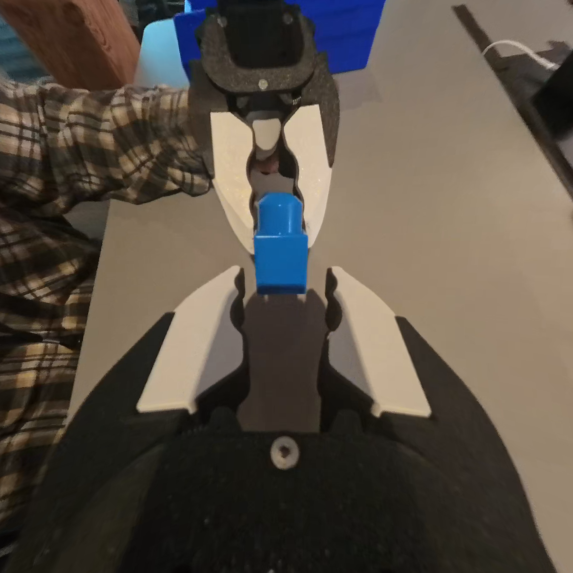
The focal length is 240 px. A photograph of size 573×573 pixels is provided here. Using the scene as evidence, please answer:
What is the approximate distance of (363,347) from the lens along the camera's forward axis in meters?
0.08

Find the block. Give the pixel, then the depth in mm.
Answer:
[280, 266], 144 mm

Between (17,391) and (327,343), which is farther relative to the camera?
(17,391)

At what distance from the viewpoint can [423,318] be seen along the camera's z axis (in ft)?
0.82

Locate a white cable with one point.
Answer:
(541, 60)

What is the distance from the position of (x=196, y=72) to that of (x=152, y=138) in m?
0.14

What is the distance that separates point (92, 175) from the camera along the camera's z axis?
0.30 m

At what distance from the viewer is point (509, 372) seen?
8.89 inches

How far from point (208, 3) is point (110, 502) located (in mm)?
663

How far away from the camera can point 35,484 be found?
0.889 feet

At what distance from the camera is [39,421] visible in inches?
11.06

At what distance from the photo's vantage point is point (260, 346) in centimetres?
25.4

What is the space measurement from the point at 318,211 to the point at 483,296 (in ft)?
0.70

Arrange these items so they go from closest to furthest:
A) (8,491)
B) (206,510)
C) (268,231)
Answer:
(206,510) < (268,231) < (8,491)

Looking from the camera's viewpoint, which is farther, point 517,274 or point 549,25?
point 549,25

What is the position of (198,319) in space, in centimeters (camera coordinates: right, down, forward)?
(-3.3, 1.2, 8.9)

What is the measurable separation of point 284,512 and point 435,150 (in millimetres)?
411

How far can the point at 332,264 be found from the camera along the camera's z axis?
279 mm

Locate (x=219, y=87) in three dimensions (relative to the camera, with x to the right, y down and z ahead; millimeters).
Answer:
(-42, -125, 150)
